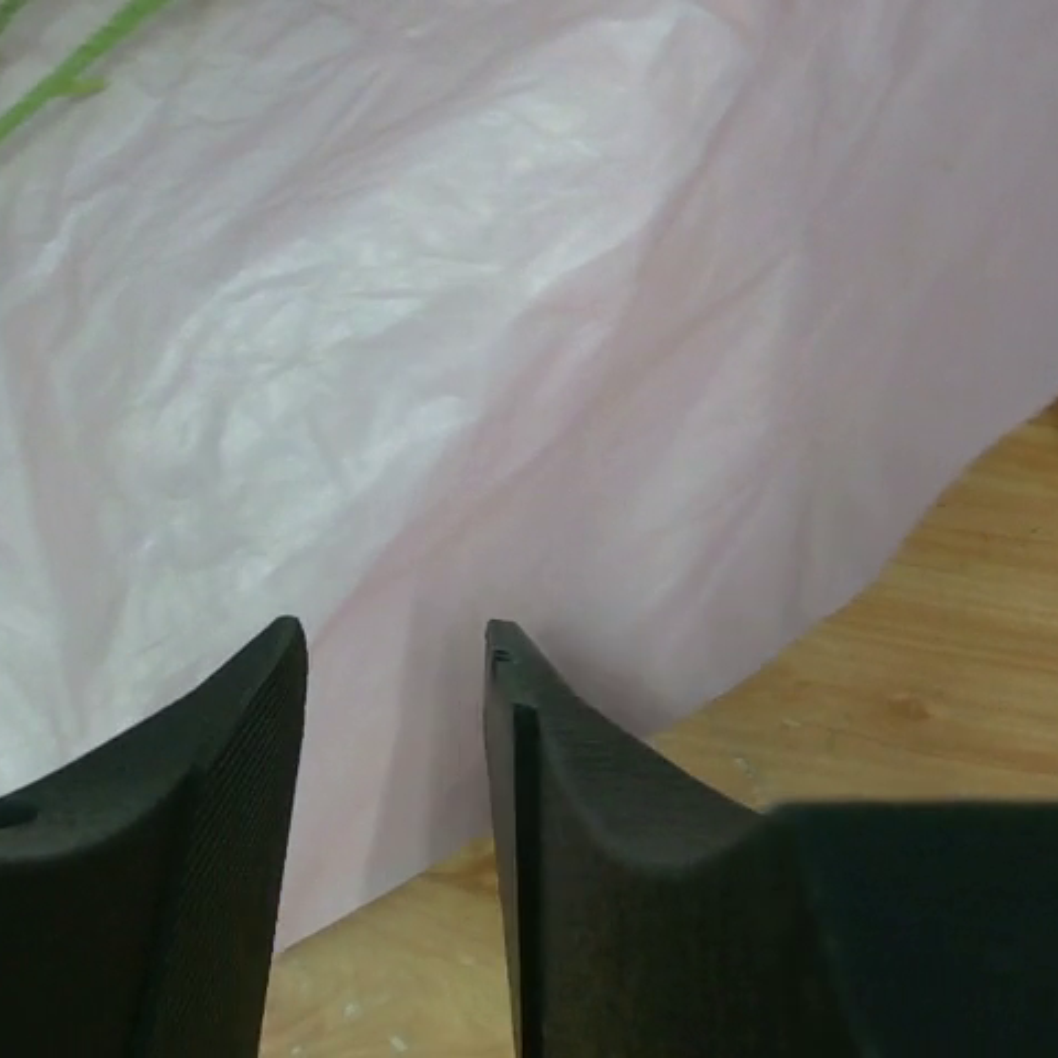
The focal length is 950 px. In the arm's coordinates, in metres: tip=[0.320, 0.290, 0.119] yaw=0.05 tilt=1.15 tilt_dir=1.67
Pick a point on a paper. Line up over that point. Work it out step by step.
Paper: pixel (486, 309)
Going straight down, the gripper lands at: (456, 705)
Offset right in the image ≈ 0.009 m
Offset up in the image ≈ 0.109 m
Image right, in the arm's axes = (cos(yaw), sin(yaw)) = (cos(0.05), sin(0.05)) = (0.999, 0.050)
Image up, in the arm's axes = (-sin(yaw), cos(yaw)) = (-0.050, 0.999)
Move = offset right × image right + offset up × image up = 0.009 × (0.999, 0.050) + 0.109 × (-0.050, 0.999) = (0.004, 0.109) m
Target = tip + move = (0.320, 0.290) + (0.004, 0.109) = (0.324, 0.399) m
Distance to move = √(0.004² + 0.109²) = 0.109 m
Lined up already (within 0.02 m)? 0.109 ≥ 0.02, so no
